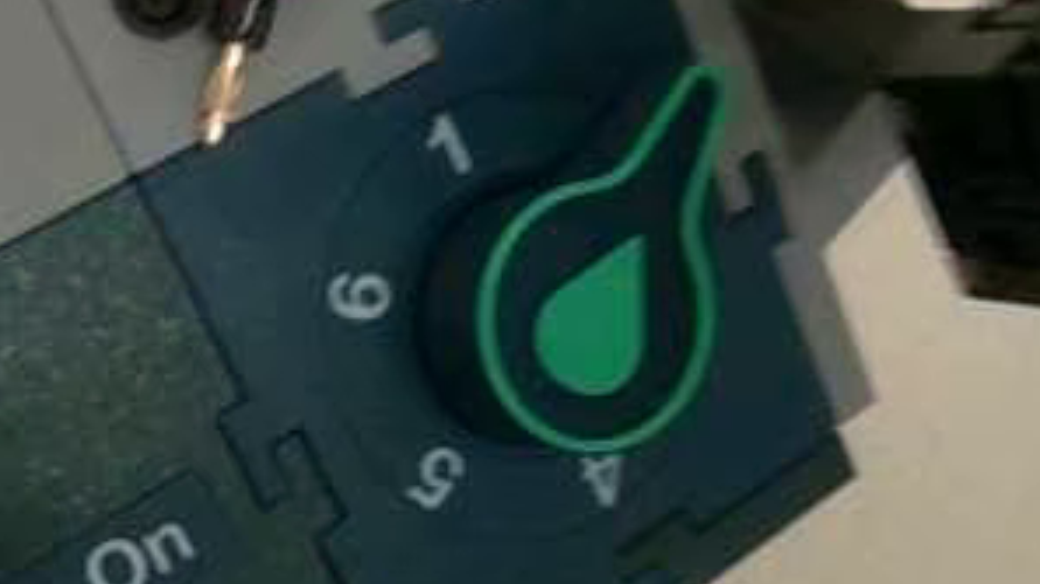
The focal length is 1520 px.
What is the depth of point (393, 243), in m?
0.24
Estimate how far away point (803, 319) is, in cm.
27.4
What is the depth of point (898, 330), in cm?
39.7
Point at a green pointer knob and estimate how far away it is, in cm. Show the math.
Position in the image: (569, 298)
Opposite edges: (435, 249), (711, 262)
Apparent size = sqrt((711 - 435)^2 + (262 - 249)^2) = 276 px
True size ≈ 4.4 cm
Depth = focal length * true size / apparent size = 1520 * 4.4 / 276 = 24.2 cm
